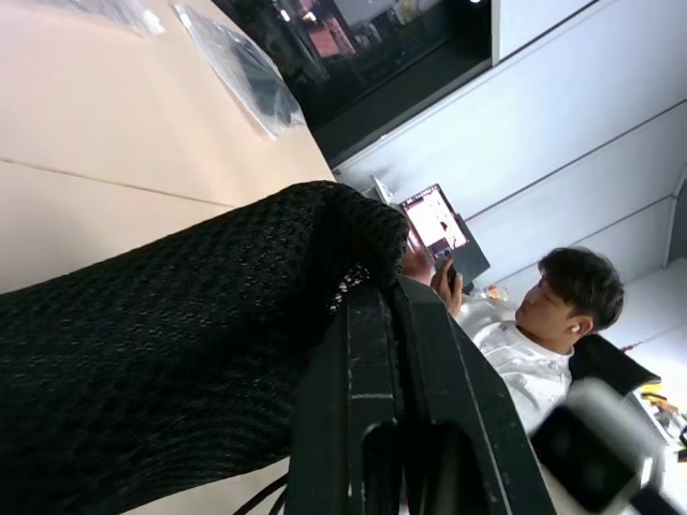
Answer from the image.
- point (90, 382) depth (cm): 8
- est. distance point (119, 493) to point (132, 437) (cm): 2
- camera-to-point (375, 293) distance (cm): 8
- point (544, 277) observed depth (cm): 96
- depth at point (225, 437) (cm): 10
